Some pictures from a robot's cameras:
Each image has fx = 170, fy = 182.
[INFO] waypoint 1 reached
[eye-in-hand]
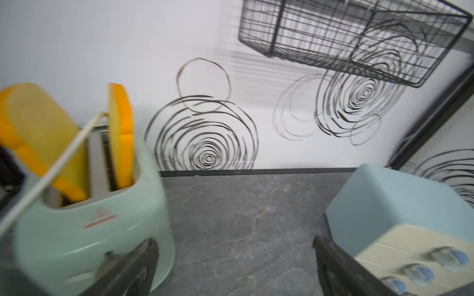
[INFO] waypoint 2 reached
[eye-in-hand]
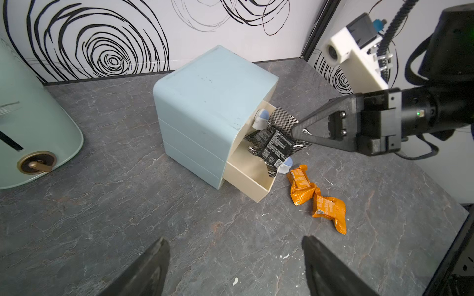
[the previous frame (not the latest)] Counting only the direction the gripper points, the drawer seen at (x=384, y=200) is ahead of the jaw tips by 139 mm.
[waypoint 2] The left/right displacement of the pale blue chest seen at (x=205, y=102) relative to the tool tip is 40 mm to the left.
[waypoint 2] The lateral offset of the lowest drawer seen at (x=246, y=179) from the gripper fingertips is 17 mm to the right.
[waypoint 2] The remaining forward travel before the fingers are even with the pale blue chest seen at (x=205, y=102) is 161 mm.
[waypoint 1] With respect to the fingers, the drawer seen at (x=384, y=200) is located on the right.
